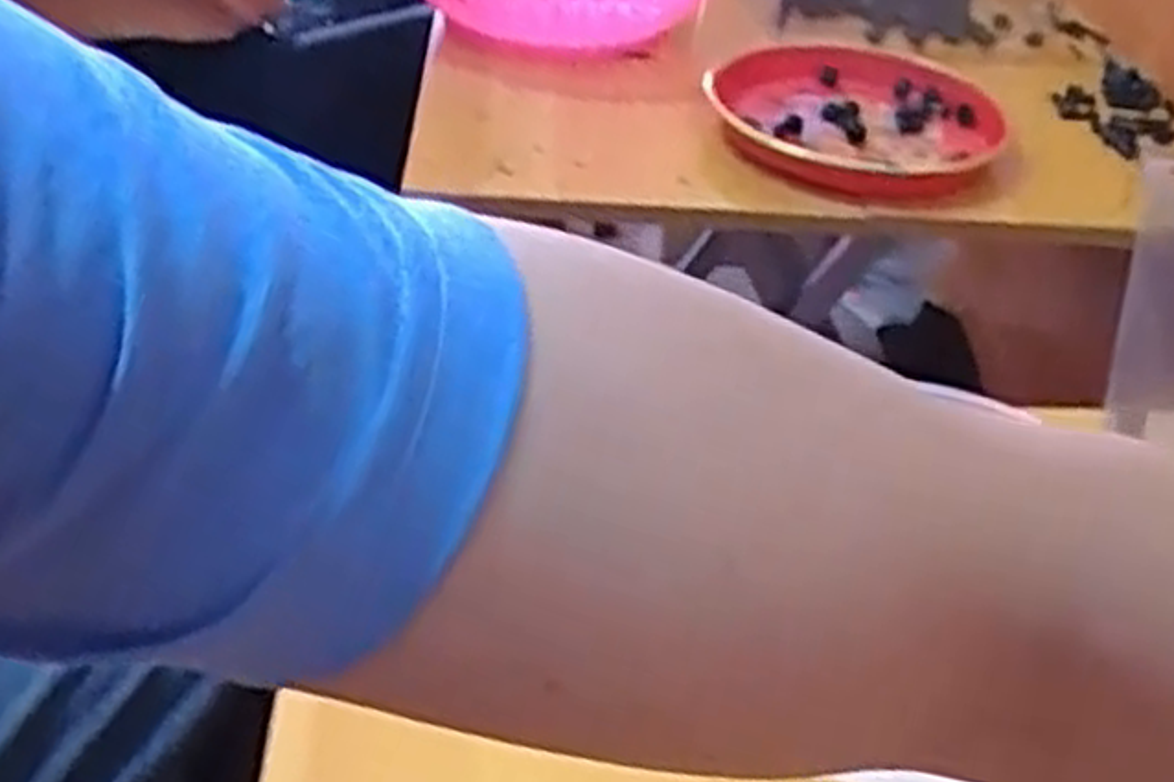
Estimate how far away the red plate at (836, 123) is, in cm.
96.5
